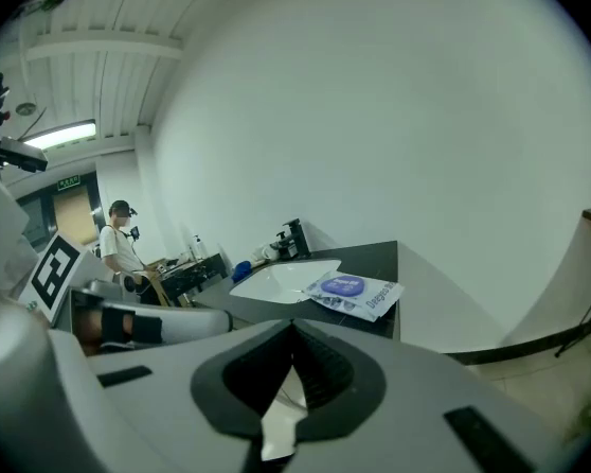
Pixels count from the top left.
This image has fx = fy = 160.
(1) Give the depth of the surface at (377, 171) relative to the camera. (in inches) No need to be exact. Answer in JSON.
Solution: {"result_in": 20}
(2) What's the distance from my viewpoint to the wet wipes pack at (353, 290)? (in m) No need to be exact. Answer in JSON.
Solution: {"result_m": 0.30}
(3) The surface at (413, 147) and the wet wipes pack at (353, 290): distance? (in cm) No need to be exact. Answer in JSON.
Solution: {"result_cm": 51}
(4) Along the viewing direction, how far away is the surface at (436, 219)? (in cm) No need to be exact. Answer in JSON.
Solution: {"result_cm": 45}
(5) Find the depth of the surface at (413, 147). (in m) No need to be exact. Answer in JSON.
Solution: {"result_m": 0.43}
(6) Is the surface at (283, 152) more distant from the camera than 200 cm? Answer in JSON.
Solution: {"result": false}
